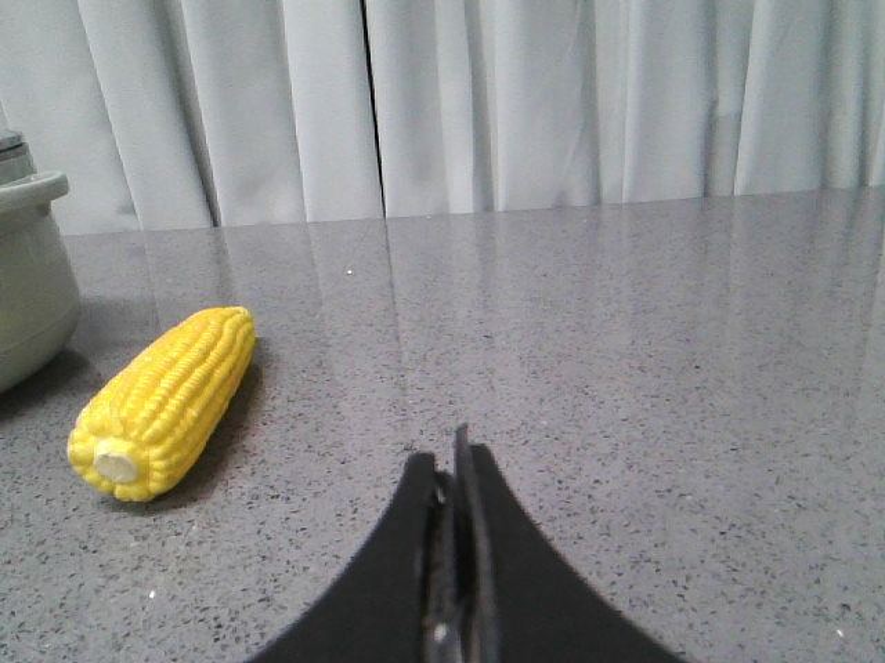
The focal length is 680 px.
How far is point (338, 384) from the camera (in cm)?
38.7
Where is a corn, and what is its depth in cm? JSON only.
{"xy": [145, 427], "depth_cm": 27.8}
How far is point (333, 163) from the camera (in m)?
0.754
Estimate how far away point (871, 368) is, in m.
0.358
